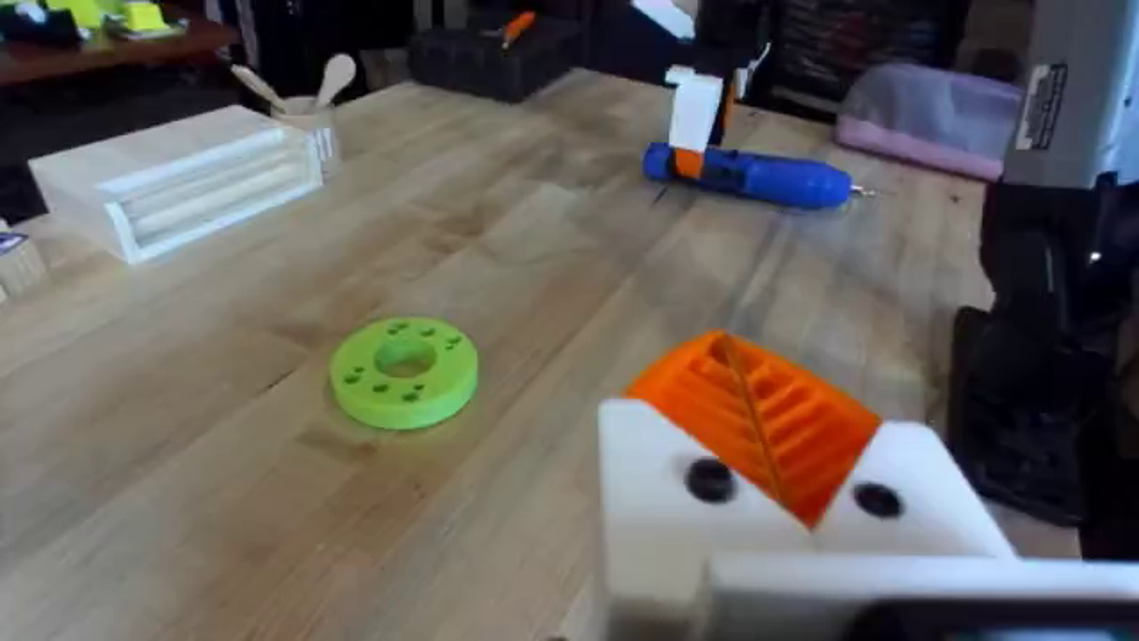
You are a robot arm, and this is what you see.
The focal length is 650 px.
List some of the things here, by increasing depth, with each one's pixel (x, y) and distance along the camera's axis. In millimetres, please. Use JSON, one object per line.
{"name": "green plastic disc", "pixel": [397, 373], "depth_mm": 415}
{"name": "white wooden box", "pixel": [143, 194], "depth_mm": 510}
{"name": "wooden spoon", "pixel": [340, 70], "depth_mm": 616}
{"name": "small cup", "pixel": [319, 125], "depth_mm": 626}
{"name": "pink translucent pouch", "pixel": [958, 123], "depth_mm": 737}
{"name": "black box", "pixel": [468, 61], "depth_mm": 834}
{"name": "orange tool", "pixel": [513, 32], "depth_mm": 844}

